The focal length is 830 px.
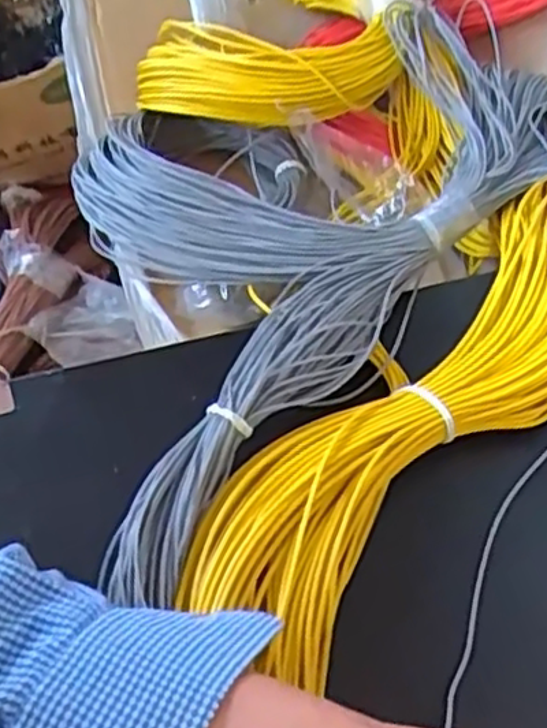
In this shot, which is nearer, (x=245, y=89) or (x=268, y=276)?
(x=268, y=276)

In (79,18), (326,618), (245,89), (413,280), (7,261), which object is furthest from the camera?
(7,261)

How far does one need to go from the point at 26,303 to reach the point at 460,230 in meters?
0.63

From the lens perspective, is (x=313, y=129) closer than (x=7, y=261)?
Yes

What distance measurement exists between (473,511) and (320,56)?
324 millimetres

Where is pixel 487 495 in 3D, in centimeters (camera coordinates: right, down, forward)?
(10.3, 6.3, 39.9)

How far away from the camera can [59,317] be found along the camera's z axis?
1.01 m

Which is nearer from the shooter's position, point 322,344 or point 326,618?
point 326,618

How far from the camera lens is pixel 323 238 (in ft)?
1.53

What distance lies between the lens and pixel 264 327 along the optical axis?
42.4cm

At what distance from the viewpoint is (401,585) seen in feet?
1.26

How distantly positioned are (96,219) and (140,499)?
8.11 inches

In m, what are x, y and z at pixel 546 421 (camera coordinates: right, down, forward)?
(0.138, 0.029, 0.416)

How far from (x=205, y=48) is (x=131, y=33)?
0.782 feet

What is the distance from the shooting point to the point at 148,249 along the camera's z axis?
0.49 meters

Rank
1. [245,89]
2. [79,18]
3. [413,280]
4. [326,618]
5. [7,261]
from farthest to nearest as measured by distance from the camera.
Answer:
[7,261] > [79,18] > [245,89] > [413,280] > [326,618]

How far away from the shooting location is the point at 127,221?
1.639ft

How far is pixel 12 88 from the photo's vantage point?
90.3 cm

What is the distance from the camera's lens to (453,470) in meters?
0.41

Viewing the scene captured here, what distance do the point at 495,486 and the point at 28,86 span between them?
730 millimetres

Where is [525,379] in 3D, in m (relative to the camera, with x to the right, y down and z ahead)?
(0.123, 0.007, 0.402)

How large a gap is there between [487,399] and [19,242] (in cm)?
76.1

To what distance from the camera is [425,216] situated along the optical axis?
47.6cm
